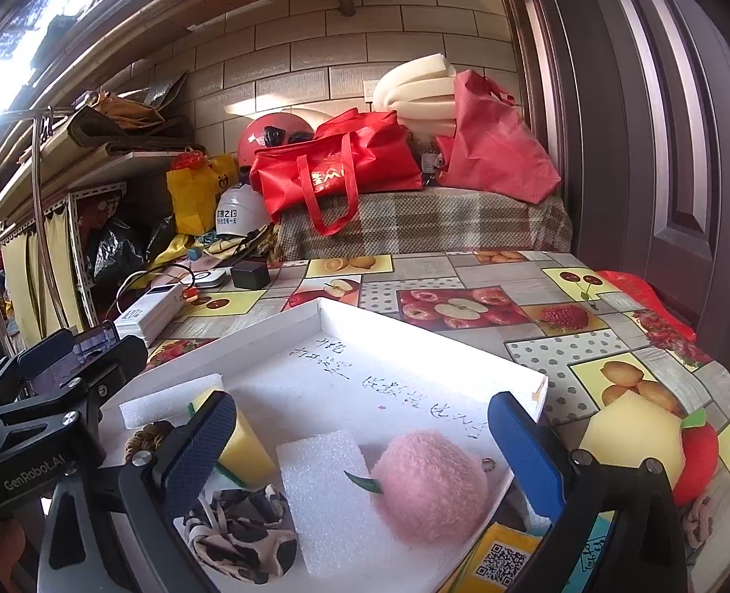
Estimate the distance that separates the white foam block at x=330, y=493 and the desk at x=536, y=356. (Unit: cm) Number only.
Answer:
23.7
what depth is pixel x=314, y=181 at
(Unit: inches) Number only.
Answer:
25.4
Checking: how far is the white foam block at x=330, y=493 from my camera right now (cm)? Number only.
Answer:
13.5
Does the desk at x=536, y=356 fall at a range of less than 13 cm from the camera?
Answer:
No
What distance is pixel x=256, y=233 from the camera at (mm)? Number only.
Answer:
811
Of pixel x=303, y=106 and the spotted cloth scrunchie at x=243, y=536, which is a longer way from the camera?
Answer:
pixel x=303, y=106
